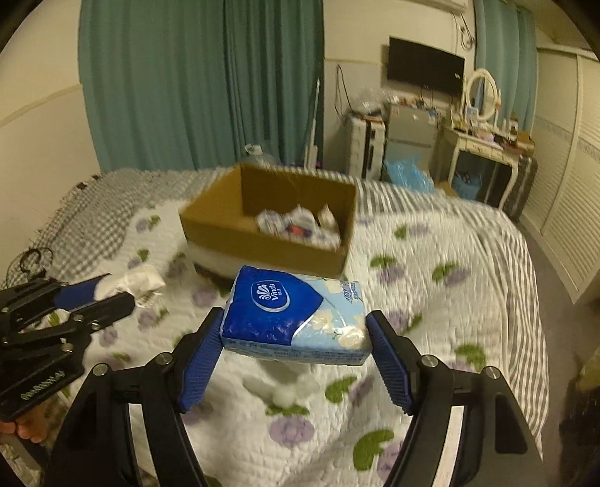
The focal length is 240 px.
Estimate the distance from the camera to point (481, 207). Use cm. No need to be exact. Don't use digits. Fifty centimetres.
How far from the camera would you say point (407, 177) is? Use cm. No need to be exact. Don't use digits. One hundred forty-seven centimetres.
For point (267, 225) and point (110, 315), whose distance to the camera is larger? Point (267, 225).
Please tell me the depth of point (297, 413) as seen from the camera. Use cm. No need to be exact. Don't use digits. Twenty-two centimetres.
